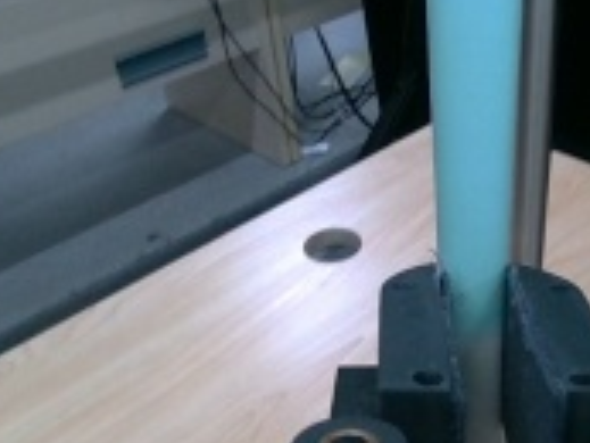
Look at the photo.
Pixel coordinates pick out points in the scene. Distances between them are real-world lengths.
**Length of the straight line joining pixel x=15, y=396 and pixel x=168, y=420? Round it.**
About 5 in

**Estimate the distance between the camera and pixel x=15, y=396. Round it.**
About 21 in

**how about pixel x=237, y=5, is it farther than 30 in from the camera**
Yes

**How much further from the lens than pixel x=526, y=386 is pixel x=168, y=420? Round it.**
About 16 in

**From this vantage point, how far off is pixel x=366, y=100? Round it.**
About 82 in

